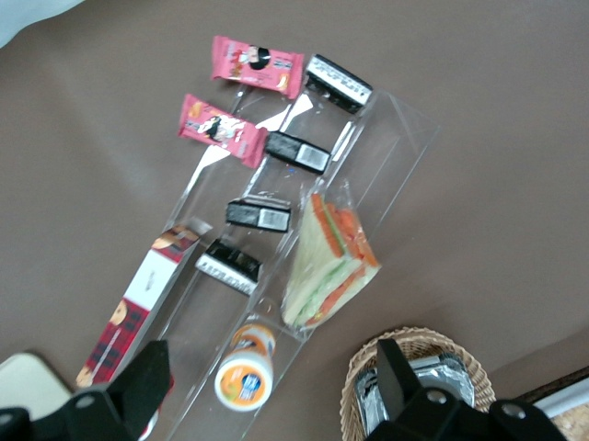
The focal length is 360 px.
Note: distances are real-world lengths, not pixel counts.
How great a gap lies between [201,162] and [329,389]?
424 millimetres

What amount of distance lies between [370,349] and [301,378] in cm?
12.9

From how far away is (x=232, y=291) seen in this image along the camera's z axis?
1.852 feet

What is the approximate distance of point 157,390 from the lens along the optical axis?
5.05 inches

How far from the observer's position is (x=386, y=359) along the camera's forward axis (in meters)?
0.122

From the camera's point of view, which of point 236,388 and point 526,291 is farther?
point 526,291

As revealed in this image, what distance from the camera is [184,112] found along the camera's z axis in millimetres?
474

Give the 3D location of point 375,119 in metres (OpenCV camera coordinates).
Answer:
(0.115, -0.151, 0.528)

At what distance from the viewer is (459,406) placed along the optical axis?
93 millimetres

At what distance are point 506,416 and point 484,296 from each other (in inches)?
21.21

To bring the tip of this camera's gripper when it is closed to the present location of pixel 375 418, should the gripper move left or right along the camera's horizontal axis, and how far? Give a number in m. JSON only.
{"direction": "right", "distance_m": 0.111}

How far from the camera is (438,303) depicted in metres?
0.565

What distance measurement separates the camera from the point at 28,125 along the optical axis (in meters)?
0.538

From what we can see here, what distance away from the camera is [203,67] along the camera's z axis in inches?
20.59

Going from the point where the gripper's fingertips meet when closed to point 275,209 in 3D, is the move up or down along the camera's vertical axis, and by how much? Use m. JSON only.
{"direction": "up", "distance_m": 0.067}

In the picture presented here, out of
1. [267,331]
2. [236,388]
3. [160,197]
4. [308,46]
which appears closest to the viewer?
[236,388]

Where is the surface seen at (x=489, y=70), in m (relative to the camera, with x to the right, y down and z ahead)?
(0.280, -0.222, 0.516)

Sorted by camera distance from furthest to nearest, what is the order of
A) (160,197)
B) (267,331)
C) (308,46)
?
(160,197) → (308,46) → (267,331)

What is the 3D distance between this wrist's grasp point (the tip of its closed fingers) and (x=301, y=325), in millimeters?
246

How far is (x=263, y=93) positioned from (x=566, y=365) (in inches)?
25.65

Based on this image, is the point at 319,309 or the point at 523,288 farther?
the point at 523,288

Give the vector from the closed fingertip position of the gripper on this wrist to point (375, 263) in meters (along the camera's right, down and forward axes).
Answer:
(0.075, -0.017, 0.146)

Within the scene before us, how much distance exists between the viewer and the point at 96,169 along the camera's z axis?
21.47 inches

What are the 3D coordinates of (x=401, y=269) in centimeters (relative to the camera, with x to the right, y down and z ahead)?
(16.2, 7.7, 55.8)

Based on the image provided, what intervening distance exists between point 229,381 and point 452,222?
39.9cm

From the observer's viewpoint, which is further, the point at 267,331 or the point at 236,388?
the point at 267,331

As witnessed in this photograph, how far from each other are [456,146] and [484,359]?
350 millimetres
